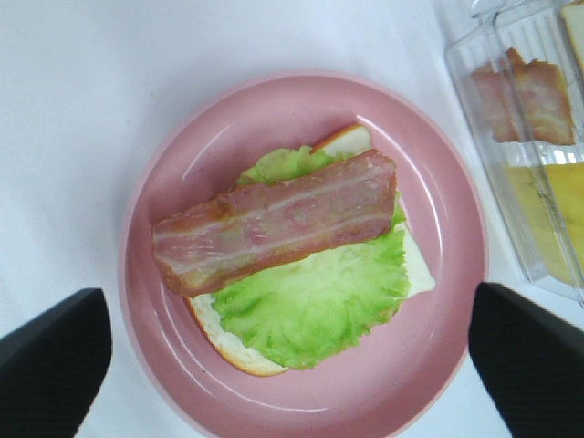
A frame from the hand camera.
Is the fingertip distance to the bacon strip seen at [256, 227] shorter than 0.07 m? Answer yes or no.
=> No.
What's the along-axis gap between the gripper tips and the sandwich seen at [298, 259] (metres)? Roughly is fine.
=> Roughly 0.11 m.
